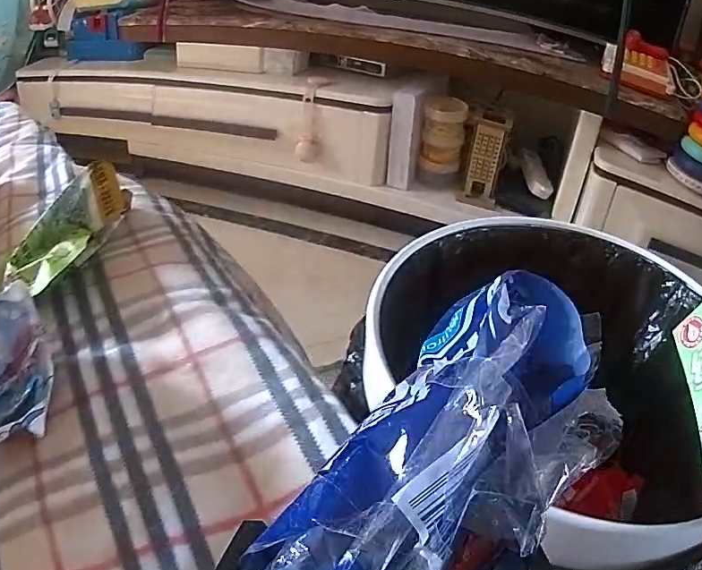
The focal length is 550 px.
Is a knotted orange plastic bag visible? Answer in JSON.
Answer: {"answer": false}
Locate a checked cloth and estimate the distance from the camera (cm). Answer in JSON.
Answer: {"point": [93, 484], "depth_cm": 18}
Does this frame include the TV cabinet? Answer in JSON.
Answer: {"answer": true}
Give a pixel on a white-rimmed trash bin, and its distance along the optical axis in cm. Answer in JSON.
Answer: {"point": [594, 542], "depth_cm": 15}
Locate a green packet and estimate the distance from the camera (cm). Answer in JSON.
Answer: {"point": [66, 233], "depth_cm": 29}
